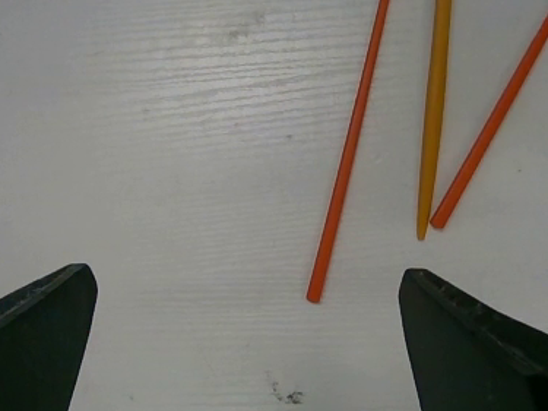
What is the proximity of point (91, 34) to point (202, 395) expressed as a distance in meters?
0.20

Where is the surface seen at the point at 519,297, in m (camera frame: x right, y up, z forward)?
(0.118, -0.044, 0.274)

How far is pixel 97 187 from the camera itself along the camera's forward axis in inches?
11.71

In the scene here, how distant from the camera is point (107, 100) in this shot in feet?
0.98

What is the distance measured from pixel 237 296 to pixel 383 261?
75mm

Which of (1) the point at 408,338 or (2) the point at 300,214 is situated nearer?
(1) the point at 408,338

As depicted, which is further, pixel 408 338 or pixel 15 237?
pixel 15 237

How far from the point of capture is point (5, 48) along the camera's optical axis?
1.001 ft

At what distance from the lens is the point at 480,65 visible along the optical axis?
0.28 metres

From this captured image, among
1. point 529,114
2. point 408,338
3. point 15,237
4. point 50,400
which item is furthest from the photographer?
point 15,237

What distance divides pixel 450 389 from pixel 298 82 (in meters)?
0.20

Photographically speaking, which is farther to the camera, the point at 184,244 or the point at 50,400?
the point at 184,244

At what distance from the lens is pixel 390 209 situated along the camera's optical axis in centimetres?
28.2

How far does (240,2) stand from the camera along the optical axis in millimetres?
293

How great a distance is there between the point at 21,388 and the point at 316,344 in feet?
0.63

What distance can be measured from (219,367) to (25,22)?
0.688 ft

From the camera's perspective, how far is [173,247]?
0.29 m

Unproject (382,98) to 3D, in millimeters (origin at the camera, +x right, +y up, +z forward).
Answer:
(53, 53, 284)

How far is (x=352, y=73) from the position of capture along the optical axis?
0.937 feet

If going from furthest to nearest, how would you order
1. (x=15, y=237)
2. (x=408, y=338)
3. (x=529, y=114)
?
(x=15, y=237), (x=529, y=114), (x=408, y=338)

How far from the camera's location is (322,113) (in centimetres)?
28.7

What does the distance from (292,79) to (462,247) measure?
0.386ft

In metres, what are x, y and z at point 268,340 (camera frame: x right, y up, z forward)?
(-0.003, -0.068, 0.286)
